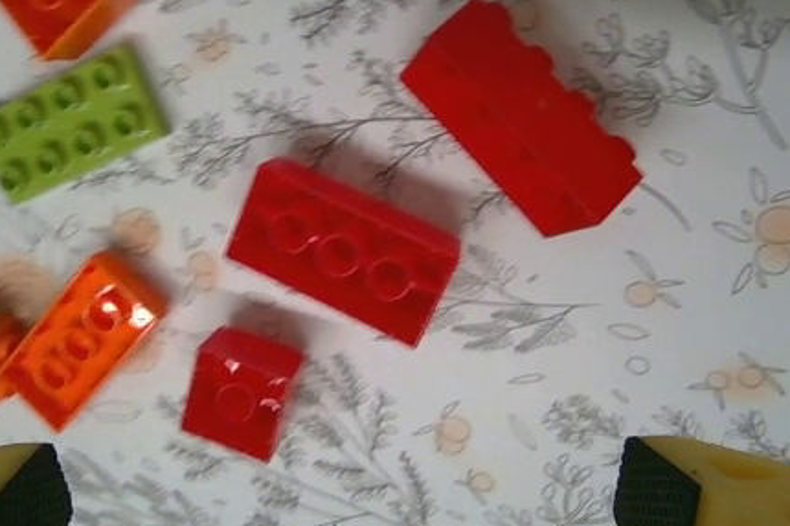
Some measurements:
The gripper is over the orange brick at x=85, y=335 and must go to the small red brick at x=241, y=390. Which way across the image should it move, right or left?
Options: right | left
right
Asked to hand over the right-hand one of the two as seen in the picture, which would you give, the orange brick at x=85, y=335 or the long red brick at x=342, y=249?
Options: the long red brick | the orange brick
the long red brick
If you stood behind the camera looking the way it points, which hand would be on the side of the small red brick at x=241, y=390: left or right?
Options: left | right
left
